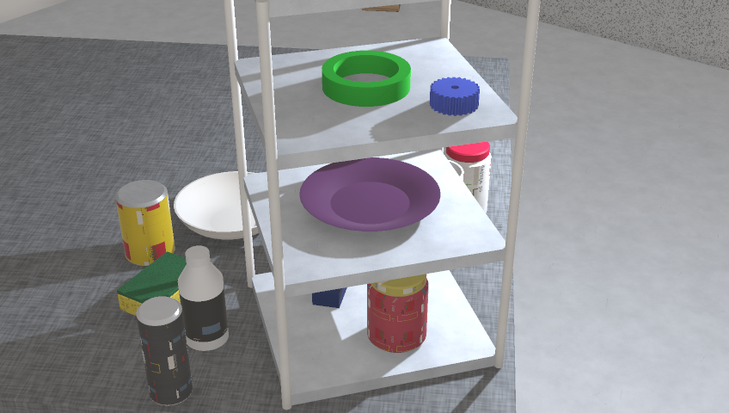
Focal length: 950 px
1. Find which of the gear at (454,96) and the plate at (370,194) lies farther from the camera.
plate
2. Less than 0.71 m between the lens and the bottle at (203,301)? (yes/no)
No
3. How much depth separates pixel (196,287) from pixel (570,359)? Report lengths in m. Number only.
1.12
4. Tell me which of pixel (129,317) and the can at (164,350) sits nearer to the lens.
can at (164,350)
